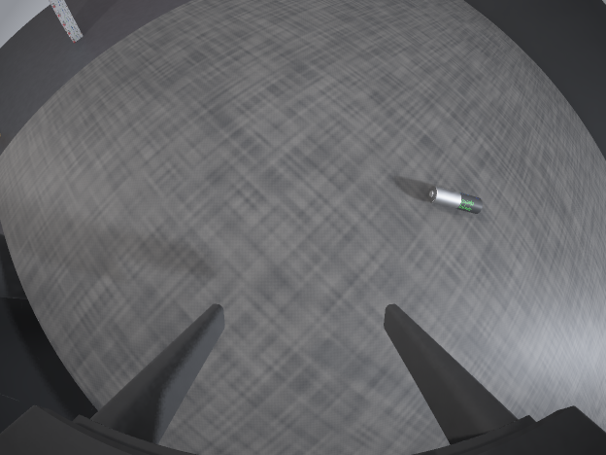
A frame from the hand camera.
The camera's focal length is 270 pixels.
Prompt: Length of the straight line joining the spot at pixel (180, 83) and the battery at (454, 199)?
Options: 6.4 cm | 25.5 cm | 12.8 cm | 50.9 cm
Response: 25.5 cm

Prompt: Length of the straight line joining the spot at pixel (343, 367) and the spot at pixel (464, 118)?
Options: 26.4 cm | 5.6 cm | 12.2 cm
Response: 26.4 cm

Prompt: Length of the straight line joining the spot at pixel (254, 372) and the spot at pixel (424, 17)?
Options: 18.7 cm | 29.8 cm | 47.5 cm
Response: 47.5 cm

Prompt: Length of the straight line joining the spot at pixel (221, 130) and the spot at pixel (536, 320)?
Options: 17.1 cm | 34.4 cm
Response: 34.4 cm

